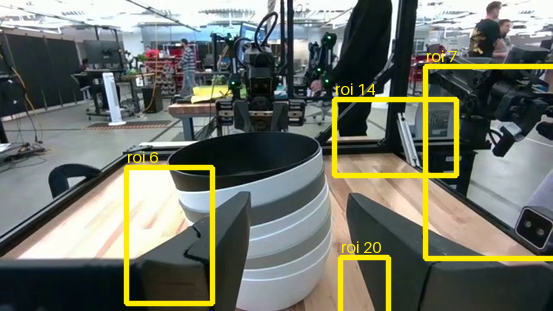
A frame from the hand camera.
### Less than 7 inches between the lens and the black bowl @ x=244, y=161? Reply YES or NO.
NO

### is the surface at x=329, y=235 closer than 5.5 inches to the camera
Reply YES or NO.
NO

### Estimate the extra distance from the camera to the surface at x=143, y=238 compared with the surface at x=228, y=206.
13.1 inches

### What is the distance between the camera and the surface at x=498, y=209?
82.5 inches

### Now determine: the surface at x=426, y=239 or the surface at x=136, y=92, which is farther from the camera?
the surface at x=136, y=92

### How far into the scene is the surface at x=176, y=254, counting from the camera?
2.4 inches

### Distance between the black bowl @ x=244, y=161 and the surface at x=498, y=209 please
97.1 inches

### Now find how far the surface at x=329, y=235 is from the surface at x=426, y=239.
9.7 inches

